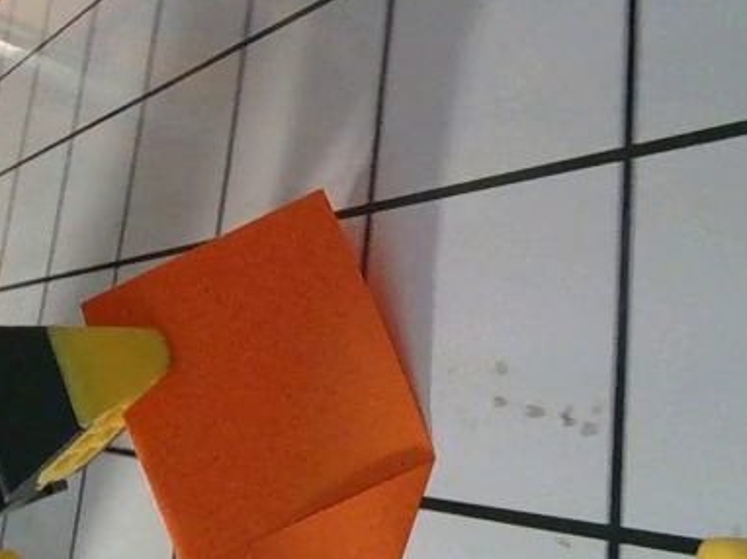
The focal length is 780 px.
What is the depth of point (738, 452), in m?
0.17
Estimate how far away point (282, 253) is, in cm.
26.6
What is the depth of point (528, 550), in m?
0.21
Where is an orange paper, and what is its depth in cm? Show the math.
Pixel: (280, 434)
Edges: (170, 534), (426, 436)
Size in the image = √((426 - 170)² + (534 - 436)²) = 274 px
Actual size ≈ 9.3 cm
Distance from the camera = focal length · actual size / size in the image = 780 · 9.3 / 274 = 26.5 cm
